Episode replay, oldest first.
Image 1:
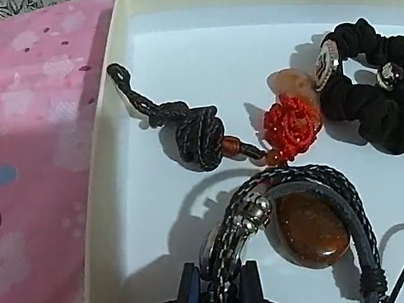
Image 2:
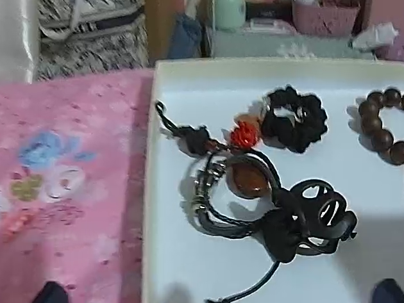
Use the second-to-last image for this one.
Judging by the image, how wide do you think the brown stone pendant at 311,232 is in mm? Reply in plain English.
Maybe 28 mm.
